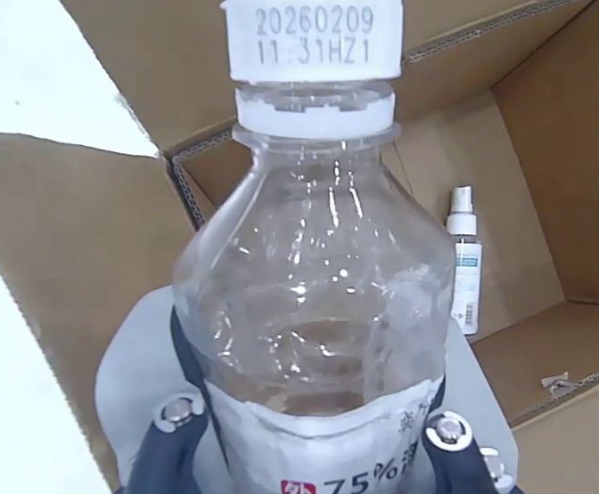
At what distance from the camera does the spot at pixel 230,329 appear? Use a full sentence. Relative to the camera, the spot at pixel 230,329 sits at a depth of 8.1 cm.
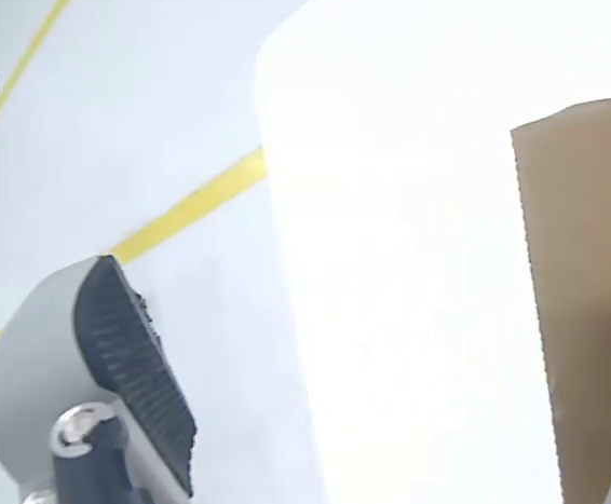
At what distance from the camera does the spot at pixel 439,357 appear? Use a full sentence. Relative to the camera, the spot at pixel 439,357 sits at a depth of 40.3 cm.
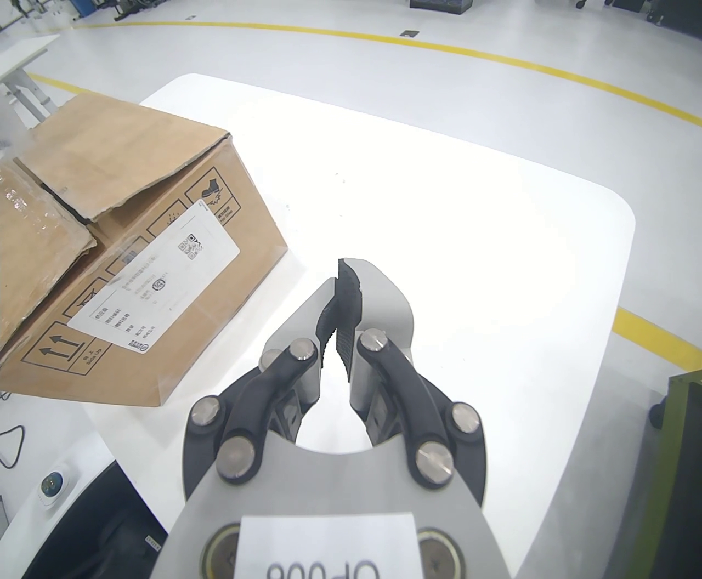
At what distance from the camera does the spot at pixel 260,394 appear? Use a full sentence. Relative to the camera, the spot at pixel 260,394 sits at a depth of 7.2 cm.
